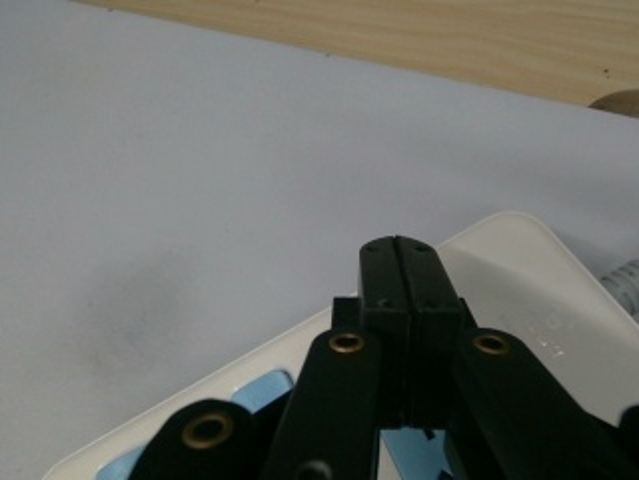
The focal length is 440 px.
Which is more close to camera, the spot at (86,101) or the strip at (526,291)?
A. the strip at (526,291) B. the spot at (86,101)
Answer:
A.
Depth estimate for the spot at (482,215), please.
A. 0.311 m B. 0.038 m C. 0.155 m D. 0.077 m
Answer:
C.
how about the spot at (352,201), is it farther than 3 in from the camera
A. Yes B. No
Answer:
A.
